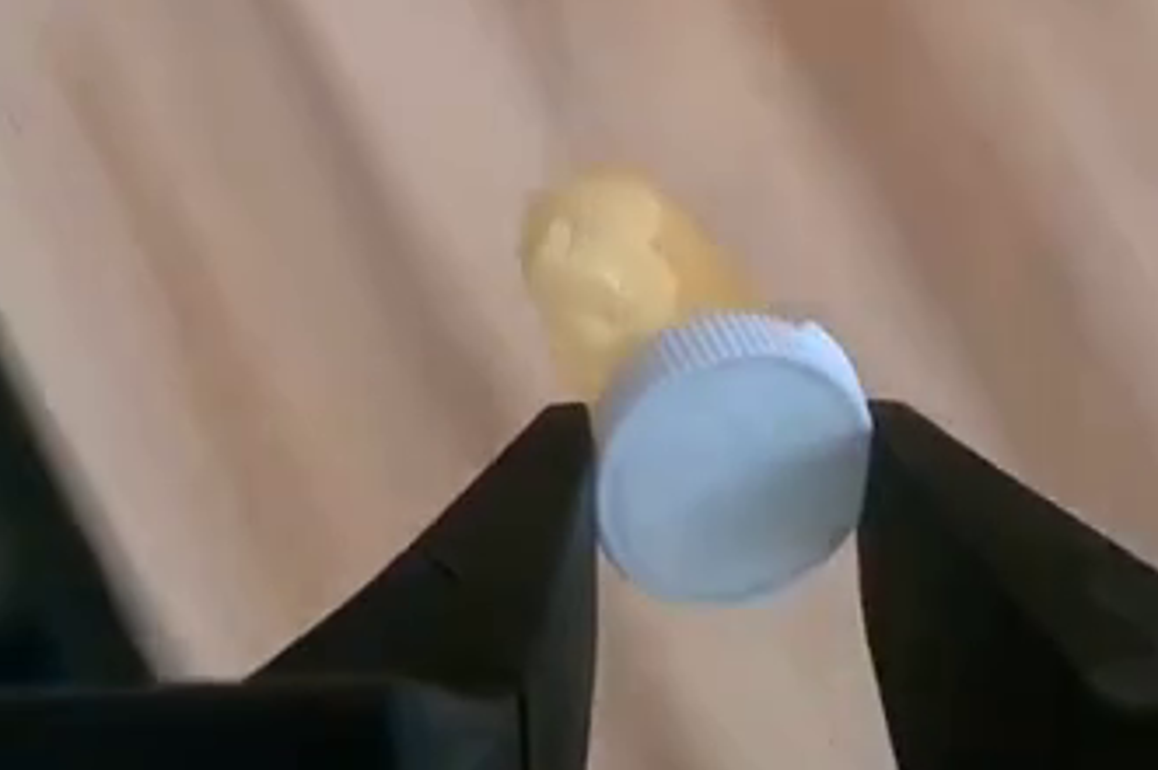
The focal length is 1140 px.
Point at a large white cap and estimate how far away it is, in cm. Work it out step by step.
Position in the image: (732, 411)
Edge pixels: (732, 313), (732, 600)
Span in pixels = 600 - 313 = 287 px
True span ≈ 2.6 cm
Depth = focal length × true span / span in pixels = 1140 × 2.6 / 287 = 10.3 cm
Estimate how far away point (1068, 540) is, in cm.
7.7
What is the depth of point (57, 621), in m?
0.248
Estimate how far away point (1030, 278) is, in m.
0.242
